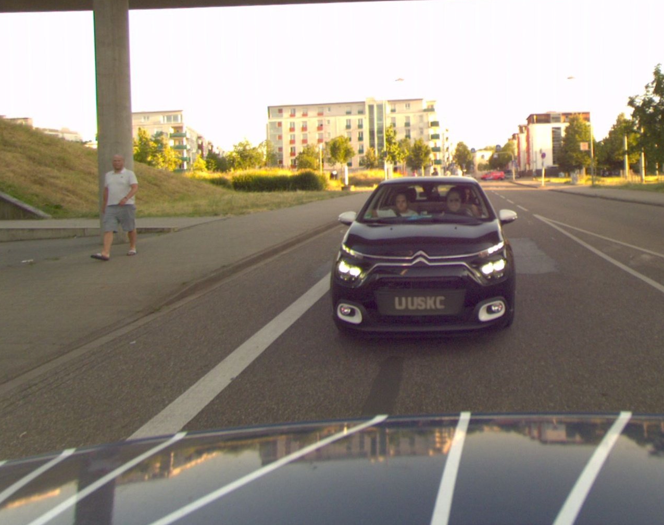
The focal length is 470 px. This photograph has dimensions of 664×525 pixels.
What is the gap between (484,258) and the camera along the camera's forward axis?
4010mm

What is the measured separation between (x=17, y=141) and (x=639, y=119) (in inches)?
1237

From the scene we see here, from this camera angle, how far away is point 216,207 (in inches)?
826

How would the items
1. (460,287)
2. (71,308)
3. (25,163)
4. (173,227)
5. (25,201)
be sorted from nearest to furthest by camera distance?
(460,287), (71,308), (173,227), (25,201), (25,163)

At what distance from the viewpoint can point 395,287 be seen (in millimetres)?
3899

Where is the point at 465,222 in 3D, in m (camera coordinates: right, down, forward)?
(1.66, -0.46, 5.68)

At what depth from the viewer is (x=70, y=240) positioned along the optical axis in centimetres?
1358

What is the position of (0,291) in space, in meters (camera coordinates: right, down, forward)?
(-4.27, 0.28, 8.19)

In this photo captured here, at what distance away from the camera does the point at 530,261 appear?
26.0 feet

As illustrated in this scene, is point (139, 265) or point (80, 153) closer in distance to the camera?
point (139, 265)

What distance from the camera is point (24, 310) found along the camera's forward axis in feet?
23.1

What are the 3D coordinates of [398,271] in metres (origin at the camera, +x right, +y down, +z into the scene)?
(0.57, 0.08, 3.92)

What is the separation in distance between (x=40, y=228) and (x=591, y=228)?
15006 millimetres

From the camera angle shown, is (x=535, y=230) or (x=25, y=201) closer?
(x=535, y=230)

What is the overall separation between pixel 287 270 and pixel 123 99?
541cm

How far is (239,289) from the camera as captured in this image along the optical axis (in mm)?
7617

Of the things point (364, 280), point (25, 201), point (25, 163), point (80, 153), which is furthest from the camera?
point (80, 153)

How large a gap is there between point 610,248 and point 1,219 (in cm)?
1769

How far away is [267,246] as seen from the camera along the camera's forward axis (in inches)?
417

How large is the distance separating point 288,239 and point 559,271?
636 cm

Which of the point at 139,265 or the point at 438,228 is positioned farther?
the point at 139,265

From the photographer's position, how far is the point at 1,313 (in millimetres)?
6998

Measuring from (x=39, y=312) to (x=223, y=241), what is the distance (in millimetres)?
4998
